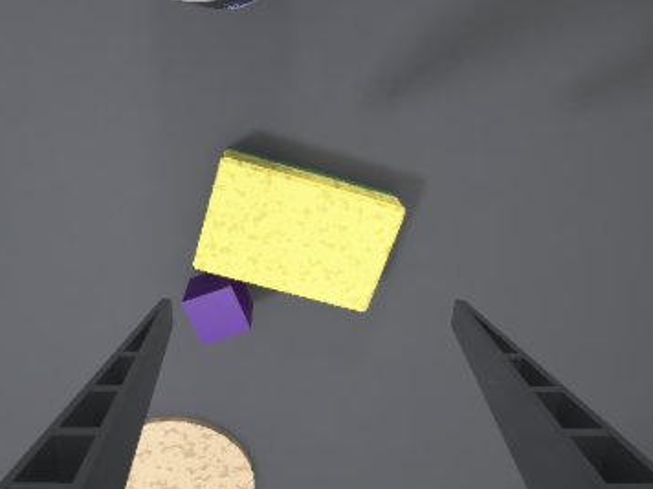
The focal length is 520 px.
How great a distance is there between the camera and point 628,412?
0.336 meters

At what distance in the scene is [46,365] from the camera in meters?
0.288

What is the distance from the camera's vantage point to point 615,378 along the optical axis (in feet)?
1.065

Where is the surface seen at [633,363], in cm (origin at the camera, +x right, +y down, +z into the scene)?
(17.5, 6.7, 32.2)

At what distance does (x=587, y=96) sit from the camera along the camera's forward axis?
0.256 metres

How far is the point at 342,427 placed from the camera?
0.323 meters

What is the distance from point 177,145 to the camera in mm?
246

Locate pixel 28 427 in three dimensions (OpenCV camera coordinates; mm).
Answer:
(-179, 109, 304)

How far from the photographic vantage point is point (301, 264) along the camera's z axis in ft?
0.821

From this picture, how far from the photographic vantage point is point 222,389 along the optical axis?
0.305m
